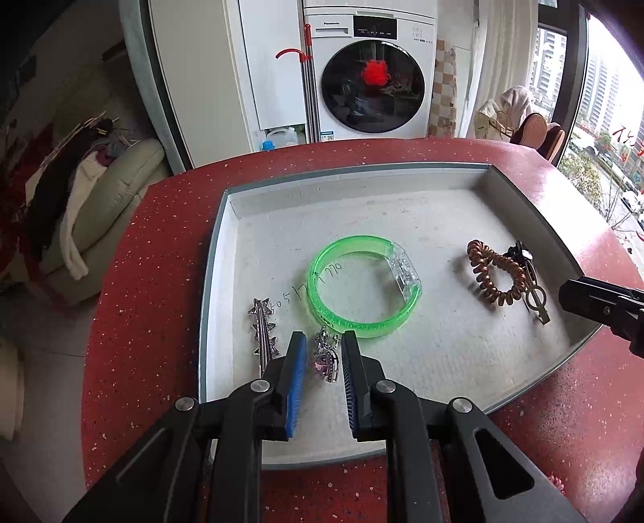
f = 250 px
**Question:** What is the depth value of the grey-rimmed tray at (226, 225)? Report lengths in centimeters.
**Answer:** 19.0 cm

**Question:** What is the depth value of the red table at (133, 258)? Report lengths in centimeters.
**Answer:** 21.7 cm

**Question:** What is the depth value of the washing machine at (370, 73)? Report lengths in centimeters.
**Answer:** 81.9 cm

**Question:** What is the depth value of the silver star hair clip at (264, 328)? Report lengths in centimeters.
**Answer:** 15.0 cm

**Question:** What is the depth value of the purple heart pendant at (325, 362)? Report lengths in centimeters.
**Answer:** 13.1 cm

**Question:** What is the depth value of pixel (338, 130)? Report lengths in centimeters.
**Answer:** 106.1 cm

